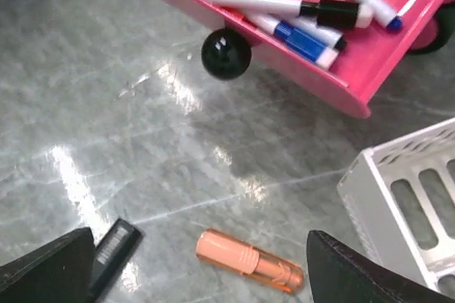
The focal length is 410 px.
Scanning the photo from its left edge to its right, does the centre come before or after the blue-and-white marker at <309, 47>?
before
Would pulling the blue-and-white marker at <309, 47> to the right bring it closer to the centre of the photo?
no
